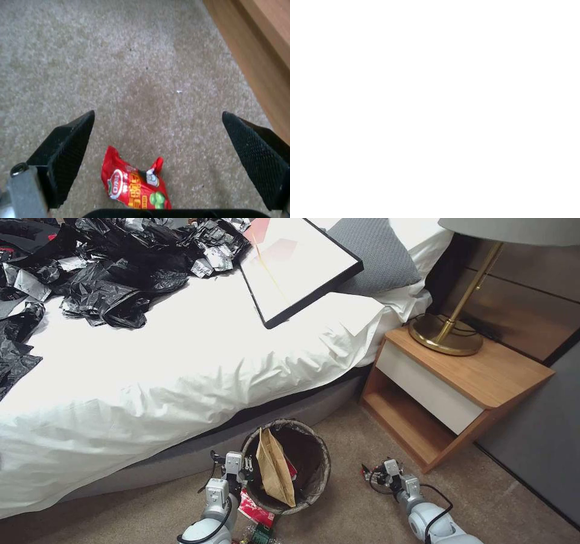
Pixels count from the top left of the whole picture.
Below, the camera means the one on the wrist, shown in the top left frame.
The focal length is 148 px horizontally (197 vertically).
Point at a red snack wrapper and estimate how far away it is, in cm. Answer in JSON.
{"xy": [133, 188], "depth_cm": 14.1}
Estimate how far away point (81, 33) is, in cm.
23.2
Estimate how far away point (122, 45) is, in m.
0.234
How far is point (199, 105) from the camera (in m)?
0.208
